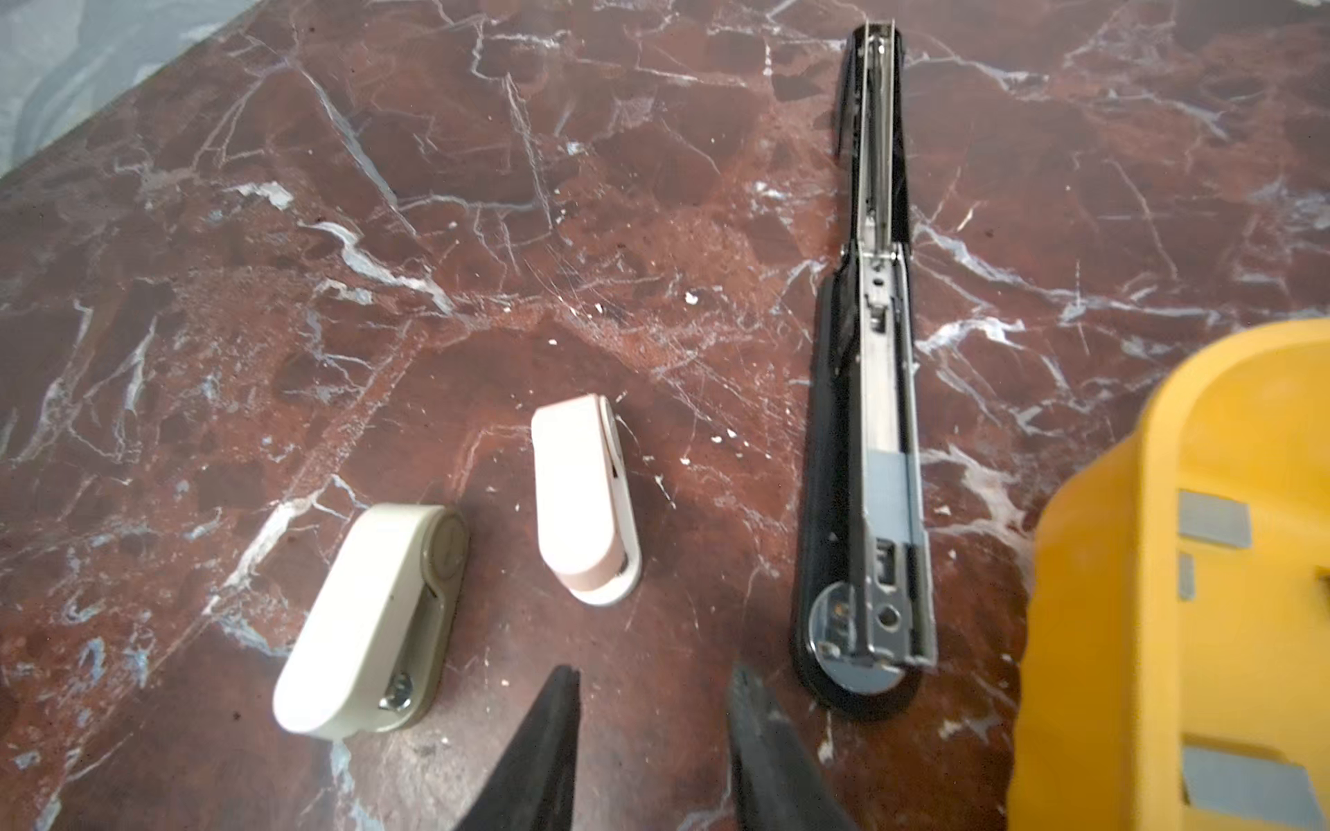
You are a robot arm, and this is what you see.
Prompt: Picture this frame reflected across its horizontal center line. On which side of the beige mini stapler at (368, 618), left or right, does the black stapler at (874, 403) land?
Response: Right.

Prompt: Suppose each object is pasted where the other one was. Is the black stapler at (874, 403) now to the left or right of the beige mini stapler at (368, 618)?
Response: Left.

